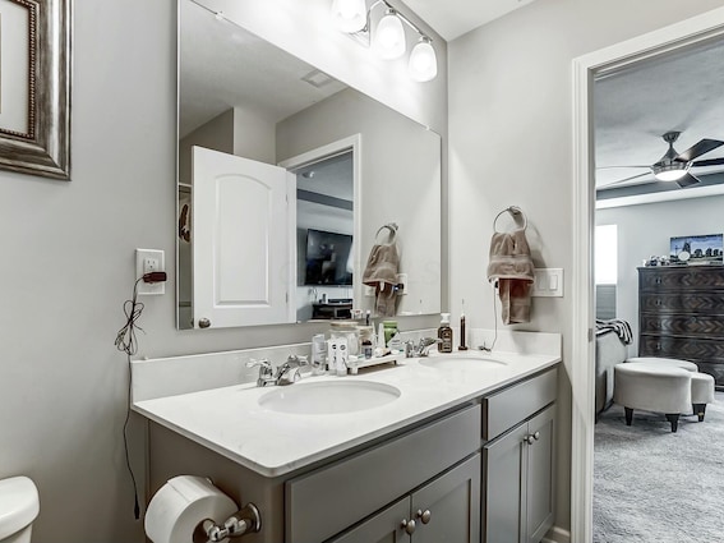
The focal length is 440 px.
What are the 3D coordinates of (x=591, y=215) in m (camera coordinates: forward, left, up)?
(1.91, -0.99, 0.24)

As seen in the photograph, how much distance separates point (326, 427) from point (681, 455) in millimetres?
3130

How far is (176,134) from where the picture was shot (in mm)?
1278

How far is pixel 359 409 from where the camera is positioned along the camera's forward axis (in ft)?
4.67

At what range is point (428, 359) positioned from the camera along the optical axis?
1949mm

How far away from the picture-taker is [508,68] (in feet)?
7.14

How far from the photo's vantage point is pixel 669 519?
7.05 ft

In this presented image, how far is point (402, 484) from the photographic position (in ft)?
3.49

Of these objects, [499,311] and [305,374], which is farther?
[499,311]

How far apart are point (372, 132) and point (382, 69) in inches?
12.3

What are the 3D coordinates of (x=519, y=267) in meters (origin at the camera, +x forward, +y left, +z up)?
(1.96, -0.69, 0.02)

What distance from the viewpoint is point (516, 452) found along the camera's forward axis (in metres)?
1.57

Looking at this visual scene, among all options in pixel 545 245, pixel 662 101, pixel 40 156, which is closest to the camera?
pixel 40 156

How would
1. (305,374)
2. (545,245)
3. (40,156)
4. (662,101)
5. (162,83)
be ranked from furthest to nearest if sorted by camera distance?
(662,101) > (545,245) > (305,374) > (162,83) > (40,156)

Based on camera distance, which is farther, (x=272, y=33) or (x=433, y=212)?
(x=433, y=212)

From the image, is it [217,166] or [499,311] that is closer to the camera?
[217,166]

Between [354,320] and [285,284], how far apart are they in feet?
1.21

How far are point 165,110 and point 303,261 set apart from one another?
26.2 inches

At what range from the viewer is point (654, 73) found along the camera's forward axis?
9.35ft

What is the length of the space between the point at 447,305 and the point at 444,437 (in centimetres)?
120

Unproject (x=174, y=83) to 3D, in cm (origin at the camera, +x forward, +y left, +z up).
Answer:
(128, 54, 54)

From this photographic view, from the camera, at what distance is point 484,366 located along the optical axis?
1.88m

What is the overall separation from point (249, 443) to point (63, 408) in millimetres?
531
